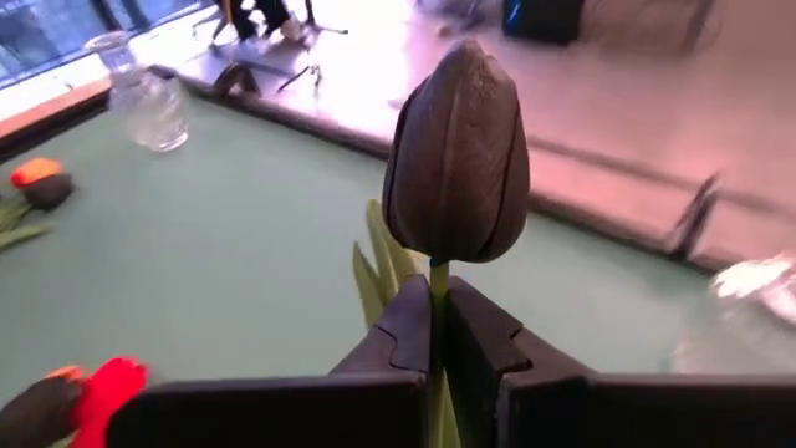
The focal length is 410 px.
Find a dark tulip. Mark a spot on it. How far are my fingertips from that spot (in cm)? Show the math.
Where the fingertips would meet: pixel (445, 292), depth ~ 10.9 cm
Dark tulip: pixel (454, 200), depth ~ 8.4 cm
Ahead = object depth - fingertip depth = 8.4 - 10.9 = -2.5 cm
Right of the fingertips ~ 0.0 cm
Down from the fingertips ~ -2.3 cm
Straight-line distance = sqrt(ahead**2 + right**2 + down**2) = sqrt((-2.5)**2 + 0.0**2 + (-2.3)**2) = 3.4 cm
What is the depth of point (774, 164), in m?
1.684
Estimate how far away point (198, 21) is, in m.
3.031
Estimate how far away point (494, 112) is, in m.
0.084
